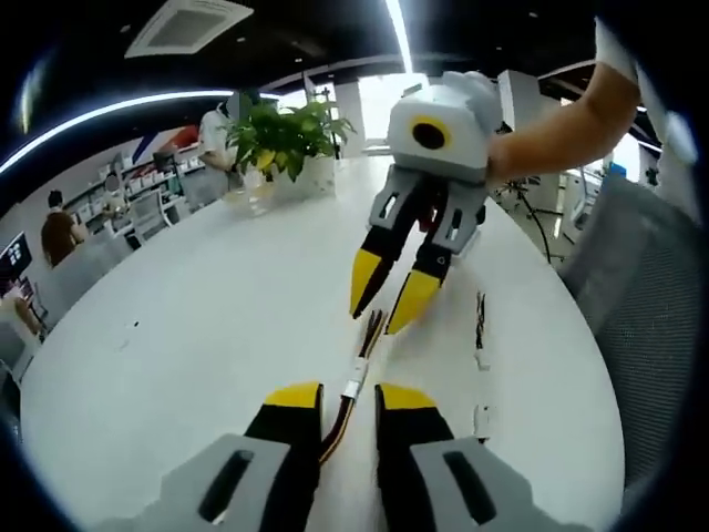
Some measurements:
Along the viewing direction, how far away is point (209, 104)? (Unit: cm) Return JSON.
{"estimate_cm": 356.9}
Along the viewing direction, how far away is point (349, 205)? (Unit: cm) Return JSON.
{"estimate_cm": 53.8}
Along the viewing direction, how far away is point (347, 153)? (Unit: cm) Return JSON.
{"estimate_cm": 506.0}
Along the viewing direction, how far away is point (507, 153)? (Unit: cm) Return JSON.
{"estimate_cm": 17.5}
